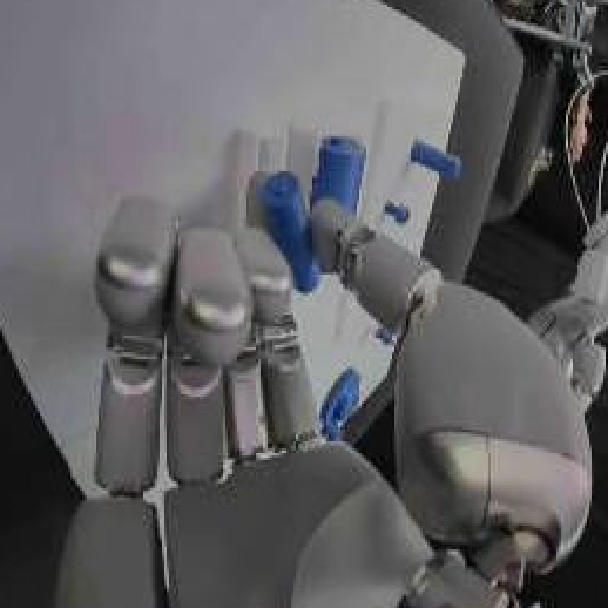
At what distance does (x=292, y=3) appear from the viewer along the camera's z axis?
0.388 ft

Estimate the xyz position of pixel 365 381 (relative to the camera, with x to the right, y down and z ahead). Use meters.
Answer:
(0.081, 0.084, 0.412)

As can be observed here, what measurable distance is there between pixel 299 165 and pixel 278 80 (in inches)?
1.63

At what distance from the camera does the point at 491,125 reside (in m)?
0.43

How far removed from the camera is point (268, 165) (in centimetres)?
14.3

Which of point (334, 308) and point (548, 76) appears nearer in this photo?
point (334, 308)

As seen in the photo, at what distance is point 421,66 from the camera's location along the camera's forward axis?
0.690ft

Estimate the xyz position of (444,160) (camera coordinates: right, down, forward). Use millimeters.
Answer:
(112, -90, 223)

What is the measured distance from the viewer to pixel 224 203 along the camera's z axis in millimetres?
143

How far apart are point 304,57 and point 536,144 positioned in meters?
1.47

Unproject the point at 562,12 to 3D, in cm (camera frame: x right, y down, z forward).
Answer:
(126.9, -112.0, 93.7)

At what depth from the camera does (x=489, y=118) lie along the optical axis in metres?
0.41

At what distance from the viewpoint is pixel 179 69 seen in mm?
101

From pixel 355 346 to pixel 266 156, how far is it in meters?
0.23

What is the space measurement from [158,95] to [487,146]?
0.53 m

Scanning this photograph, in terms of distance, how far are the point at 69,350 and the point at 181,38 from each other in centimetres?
11.1

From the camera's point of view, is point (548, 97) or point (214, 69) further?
point (548, 97)

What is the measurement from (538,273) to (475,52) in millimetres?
2488

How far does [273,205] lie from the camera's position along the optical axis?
12.6 cm

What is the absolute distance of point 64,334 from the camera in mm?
109

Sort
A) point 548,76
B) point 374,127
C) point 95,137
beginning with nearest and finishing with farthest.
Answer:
point 95,137 < point 374,127 < point 548,76

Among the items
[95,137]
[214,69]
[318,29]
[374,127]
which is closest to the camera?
[95,137]

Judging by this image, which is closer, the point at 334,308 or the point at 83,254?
the point at 83,254
